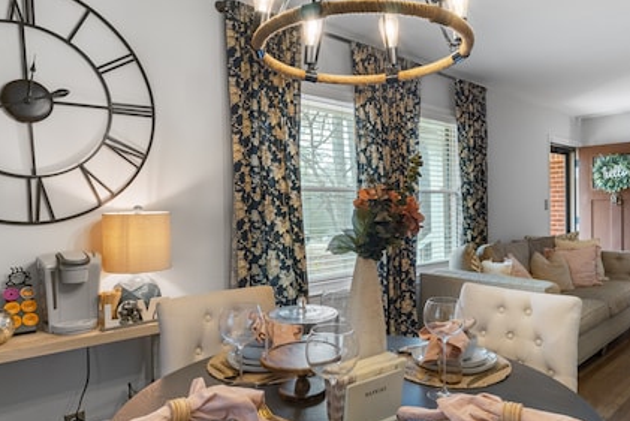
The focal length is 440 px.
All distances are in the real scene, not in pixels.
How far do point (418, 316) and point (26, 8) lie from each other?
3.20m

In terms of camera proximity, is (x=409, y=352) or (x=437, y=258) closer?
(x=409, y=352)

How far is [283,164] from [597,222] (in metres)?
5.20

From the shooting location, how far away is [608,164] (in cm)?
574

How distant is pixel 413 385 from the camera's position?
1.27 m

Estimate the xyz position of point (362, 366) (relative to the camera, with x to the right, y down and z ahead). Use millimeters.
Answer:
(122, 384, 1079)

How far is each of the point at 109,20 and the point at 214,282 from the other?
1499 millimetres

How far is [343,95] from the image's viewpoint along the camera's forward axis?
332 cm

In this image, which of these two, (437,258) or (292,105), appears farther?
(437,258)

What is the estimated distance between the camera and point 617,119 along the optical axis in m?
5.94

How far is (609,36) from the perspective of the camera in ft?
10.7

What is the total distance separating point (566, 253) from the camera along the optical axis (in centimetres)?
435

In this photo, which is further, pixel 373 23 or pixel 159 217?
pixel 373 23

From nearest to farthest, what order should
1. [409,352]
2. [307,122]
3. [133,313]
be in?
[409,352], [133,313], [307,122]

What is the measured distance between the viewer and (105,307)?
206 centimetres

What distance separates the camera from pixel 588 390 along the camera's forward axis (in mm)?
3028

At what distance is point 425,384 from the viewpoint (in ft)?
4.16

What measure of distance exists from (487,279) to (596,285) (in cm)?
182

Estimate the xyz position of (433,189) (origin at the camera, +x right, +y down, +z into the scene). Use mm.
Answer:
(1114, -194, 4054)

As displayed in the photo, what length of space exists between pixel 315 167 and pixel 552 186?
4.61 metres

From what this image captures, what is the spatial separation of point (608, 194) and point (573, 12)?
12.8 ft

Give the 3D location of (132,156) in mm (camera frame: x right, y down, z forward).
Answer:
(-949, -282, 2445)

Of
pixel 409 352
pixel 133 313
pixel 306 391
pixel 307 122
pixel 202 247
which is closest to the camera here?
pixel 306 391
